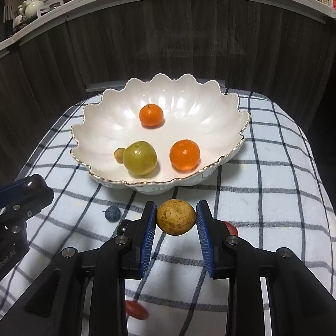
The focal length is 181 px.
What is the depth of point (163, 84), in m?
0.369
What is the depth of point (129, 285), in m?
0.161
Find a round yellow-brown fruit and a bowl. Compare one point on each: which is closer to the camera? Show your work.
Round yellow-brown fruit: at (176, 216), depth ≈ 11.0 cm
Bowl: at (104, 102), depth ≈ 33.2 cm
Depths: 11.0 < 33.2
Closer: round yellow-brown fruit
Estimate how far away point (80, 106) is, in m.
0.432
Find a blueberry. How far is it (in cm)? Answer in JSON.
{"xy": [113, 213], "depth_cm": 21.7}
